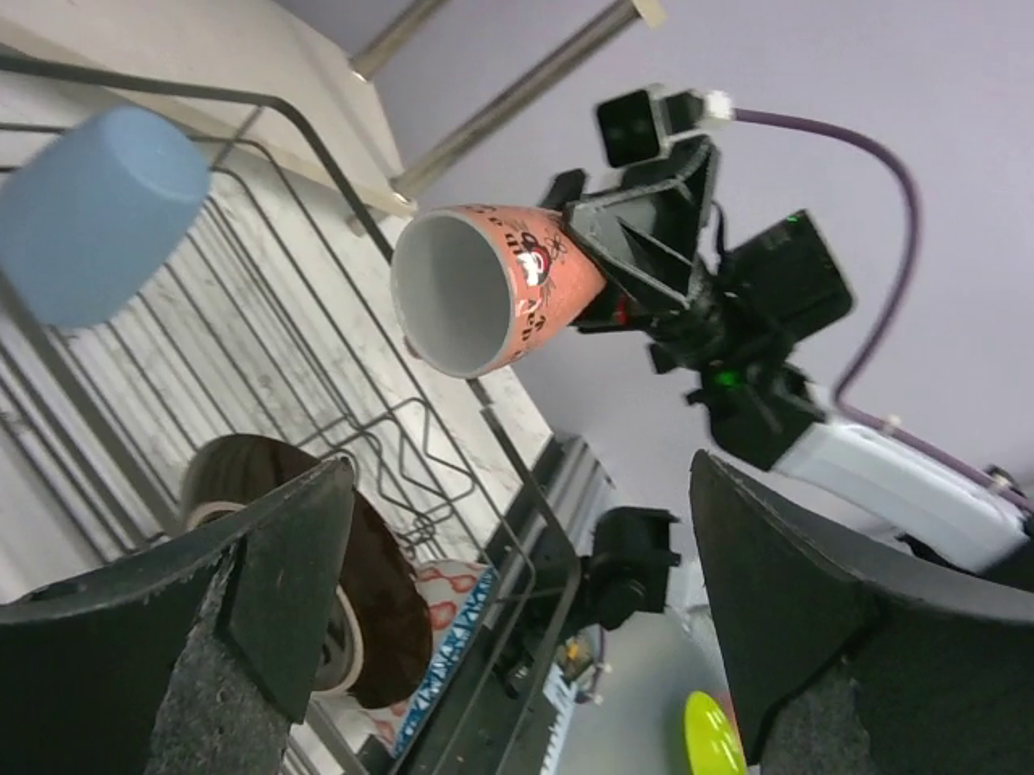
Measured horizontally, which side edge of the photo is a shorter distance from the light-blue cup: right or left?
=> left
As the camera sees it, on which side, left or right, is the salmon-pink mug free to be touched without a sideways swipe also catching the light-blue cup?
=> right
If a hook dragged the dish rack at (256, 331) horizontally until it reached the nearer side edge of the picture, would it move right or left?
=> left
